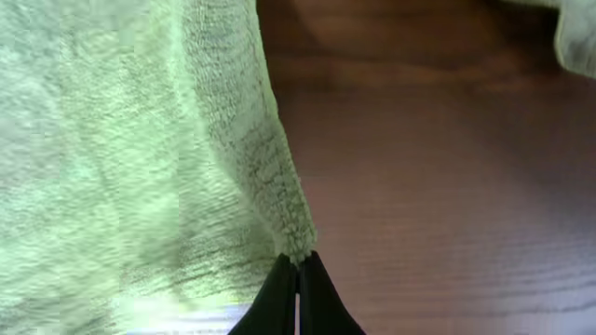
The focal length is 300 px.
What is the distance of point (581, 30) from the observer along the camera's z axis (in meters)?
0.19

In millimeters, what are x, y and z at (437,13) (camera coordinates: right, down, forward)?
(95, -103, 201)

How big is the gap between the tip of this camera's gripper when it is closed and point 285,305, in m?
0.03

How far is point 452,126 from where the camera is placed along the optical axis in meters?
0.21

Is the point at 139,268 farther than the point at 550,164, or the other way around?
the point at 550,164

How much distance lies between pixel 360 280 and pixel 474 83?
0.515ft

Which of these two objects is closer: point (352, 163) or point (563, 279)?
point (352, 163)

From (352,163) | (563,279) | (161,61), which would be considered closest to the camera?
(161,61)

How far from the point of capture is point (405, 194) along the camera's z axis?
20.7cm

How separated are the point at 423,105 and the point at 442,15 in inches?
2.43

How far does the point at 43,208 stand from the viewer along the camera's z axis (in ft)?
0.56

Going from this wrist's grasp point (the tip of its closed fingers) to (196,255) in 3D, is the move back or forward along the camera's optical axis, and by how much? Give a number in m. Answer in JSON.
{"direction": "forward", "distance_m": 0.077}

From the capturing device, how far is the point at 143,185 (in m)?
0.17

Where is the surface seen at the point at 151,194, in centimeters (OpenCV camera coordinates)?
(-8.3, 1.6, 17.4)

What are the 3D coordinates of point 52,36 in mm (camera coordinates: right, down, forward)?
(-133, -71, 164)

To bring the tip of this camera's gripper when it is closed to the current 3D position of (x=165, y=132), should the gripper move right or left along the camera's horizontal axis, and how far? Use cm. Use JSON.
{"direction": "left", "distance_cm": 7.4}

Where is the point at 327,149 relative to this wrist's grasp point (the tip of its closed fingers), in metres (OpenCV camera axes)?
(0.021, -0.046, 0.104)

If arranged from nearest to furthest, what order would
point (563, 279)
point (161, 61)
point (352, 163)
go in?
1. point (161, 61)
2. point (352, 163)
3. point (563, 279)

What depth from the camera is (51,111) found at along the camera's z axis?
0.17m

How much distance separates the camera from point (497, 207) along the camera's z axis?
0.706ft

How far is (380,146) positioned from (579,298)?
196 millimetres

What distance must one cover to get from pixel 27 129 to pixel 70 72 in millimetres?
41

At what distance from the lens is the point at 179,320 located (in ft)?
0.59

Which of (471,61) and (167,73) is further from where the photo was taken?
(471,61)

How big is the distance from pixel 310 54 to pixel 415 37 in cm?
7.2

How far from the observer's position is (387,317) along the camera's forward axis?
211 millimetres
